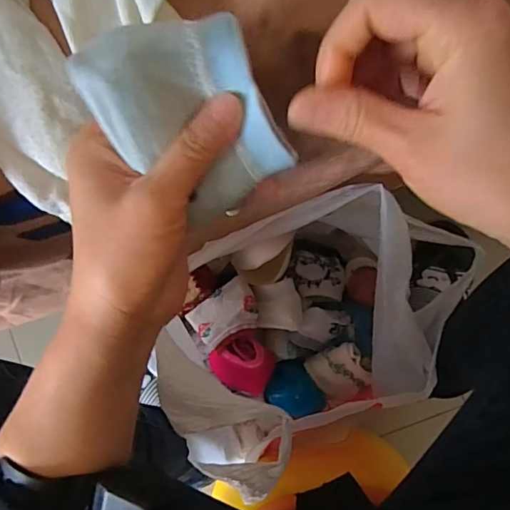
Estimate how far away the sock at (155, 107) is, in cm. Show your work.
Opposite edges: (137, 24), (222, 215)
Actual size: about 9.2 cm
Size in pixels = sqrt((222 - 137)^2 + (215 - 24)^2) = 209 px
Focal length: about 470 px
Depth = focal length * actual size / size in pixels = 470 * 9.2 / 209 = 20.7 cm
